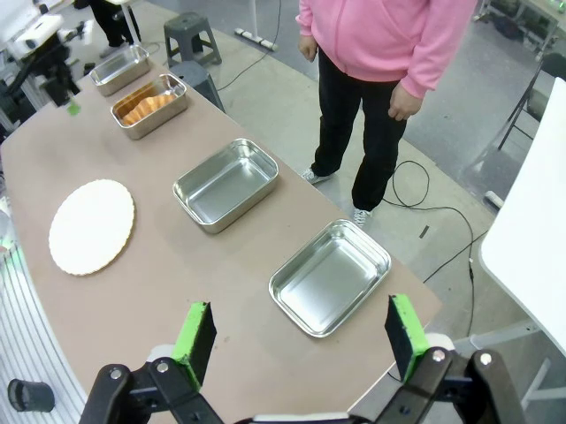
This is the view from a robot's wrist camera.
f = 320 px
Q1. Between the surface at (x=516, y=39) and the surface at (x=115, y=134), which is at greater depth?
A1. The surface at (x=516, y=39)

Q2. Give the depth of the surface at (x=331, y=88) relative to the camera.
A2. 109.7cm

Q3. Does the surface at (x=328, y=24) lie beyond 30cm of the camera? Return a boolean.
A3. True

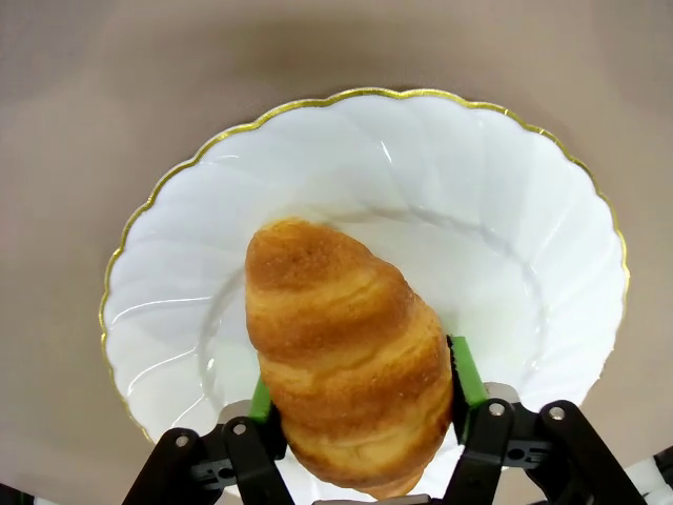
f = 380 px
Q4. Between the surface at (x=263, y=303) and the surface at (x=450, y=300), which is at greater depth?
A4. The surface at (x=450, y=300)

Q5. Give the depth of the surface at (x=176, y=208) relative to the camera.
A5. 10.5cm

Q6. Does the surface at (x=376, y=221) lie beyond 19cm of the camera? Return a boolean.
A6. False

